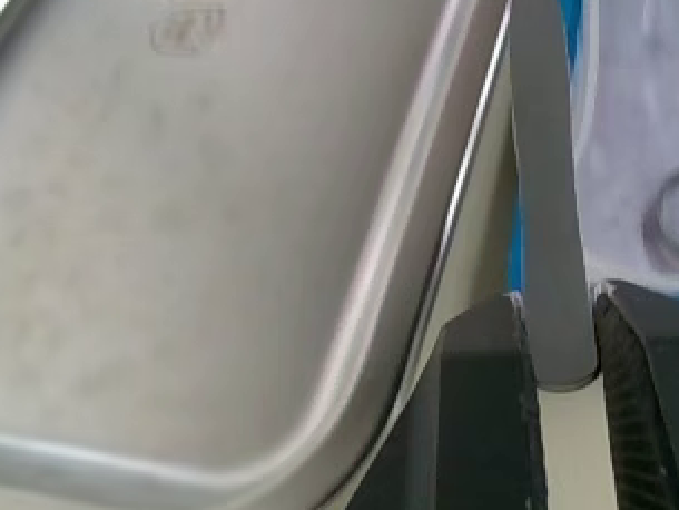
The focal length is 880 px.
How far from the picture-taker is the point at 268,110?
9.53 inches

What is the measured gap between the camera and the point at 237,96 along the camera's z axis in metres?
0.249

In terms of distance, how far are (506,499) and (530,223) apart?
51 mm

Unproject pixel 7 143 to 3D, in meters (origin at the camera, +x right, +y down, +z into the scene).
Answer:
(-0.096, -0.033, 0.274)

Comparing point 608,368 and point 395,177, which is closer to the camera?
point 608,368

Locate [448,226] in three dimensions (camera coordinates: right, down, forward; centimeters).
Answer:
(2.4, -0.6, 19.4)

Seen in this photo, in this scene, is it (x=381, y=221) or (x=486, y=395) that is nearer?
(x=486, y=395)

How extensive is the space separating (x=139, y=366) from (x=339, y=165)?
0.220ft

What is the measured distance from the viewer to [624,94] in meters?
0.198

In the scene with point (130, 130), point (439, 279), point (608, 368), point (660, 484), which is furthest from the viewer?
point (130, 130)

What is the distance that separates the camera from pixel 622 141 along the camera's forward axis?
0.192 metres

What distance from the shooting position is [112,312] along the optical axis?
0.743ft

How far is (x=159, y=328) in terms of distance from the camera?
8.60 inches

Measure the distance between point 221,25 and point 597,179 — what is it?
0.132 meters

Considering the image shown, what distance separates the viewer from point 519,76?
123 millimetres

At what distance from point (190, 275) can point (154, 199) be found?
0.029 metres

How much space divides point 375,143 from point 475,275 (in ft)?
0.166

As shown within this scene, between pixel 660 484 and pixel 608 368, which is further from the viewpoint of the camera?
pixel 608 368

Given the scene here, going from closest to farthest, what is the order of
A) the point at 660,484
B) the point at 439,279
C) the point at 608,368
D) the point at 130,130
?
the point at 660,484, the point at 608,368, the point at 439,279, the point at 130,130

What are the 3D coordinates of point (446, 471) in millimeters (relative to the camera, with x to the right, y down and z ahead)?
(8, 16, 67)

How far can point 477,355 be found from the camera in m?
0.080

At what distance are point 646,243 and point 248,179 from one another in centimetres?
10.5

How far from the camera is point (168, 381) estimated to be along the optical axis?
8.23 inches
